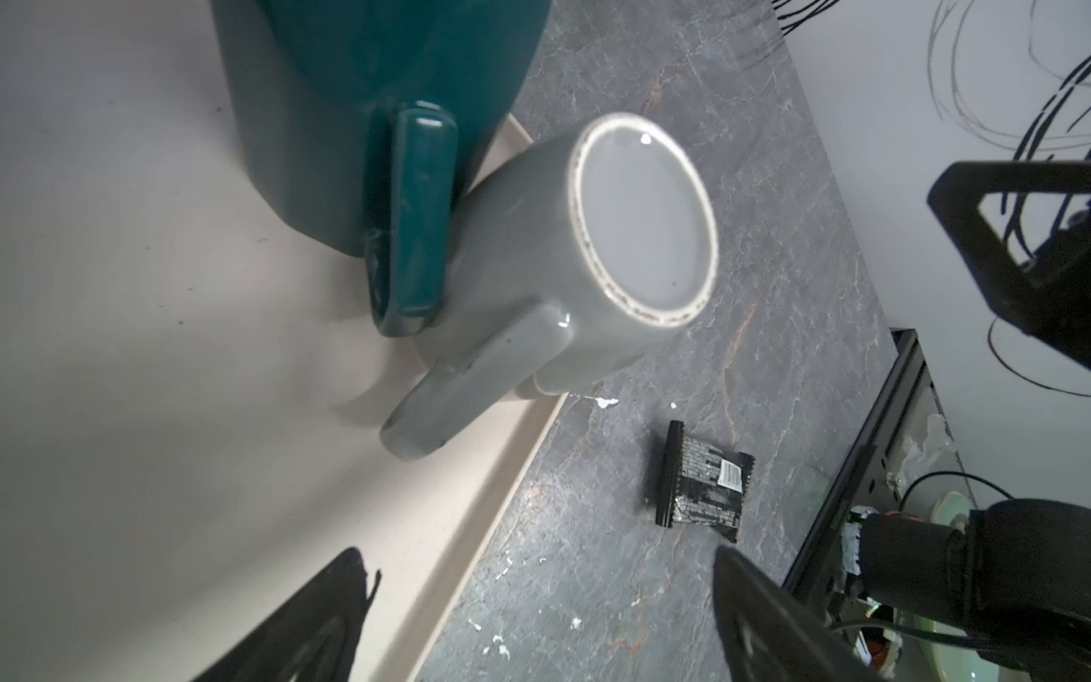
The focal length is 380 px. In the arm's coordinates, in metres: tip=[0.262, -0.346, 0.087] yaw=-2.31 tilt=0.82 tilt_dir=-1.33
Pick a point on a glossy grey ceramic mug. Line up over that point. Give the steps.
Glossy grey ceramic mug: pixel (590, 253)
Spot straight below the gripper: (441, 509)
Error right in the picture ≈ -0.001 m
Error up in the picture ≈ 0.067 m
Picture right, in the arm's axes = (cos(yaw), sin(yaw)) = (cos(-2.31), sin(-2.31)) = (-0.674, -0.739)
Picture up, in the arm's axes = (-sin(yaw), cos(yaw)) = (0.739, -0.674)
Move = error right · picture right + error up · picture up = -0.001 · (-0.674, -0.739) + 0.067 · (0.739, -0.674) = (0.050, -0.044) m
Goal = tip + move = (0.262, -0.346) + (0.050, -0.044) = (0.312, -0.390) m
Length of the move = √(0.050² + (-0.044)²) = 0.067 m
Lined up before moving (within 0.02 m)? 0.067 ≥ 0.02, so no
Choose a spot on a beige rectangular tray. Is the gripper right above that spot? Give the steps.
Beige rectangular tray: pixel (177, 425)
Spot straight below the gripper: (441, 509)
Error right in the picture ≈ -0.087 m
Error up in the picture ≈ 0.033 m
Picture right, in the arm's axes = (cos(yaw), sin(yaw)) = (cos(-2.31), sin(-2.31)) = (-0.674, -0.739)
Picture up, in the arm's axes = (-sin(yaw), cos(yaw)) = (0.739, -0.674)
Move = error right · picture right + error up · picture up = -0.087 · (-0.674, -0.739) + 0.033 · (0.739, -0.674) = (0.083, 0.042) m
Goal = tip + move = (0.262, -0.346) + (0.083, 0.042) = (0.345, -0.304) m
Length of the move = √(0.083² + 0.042²) = 0.093 m
Lined up (within 0.02 m)? 0.093 ≥ 0.02, so no
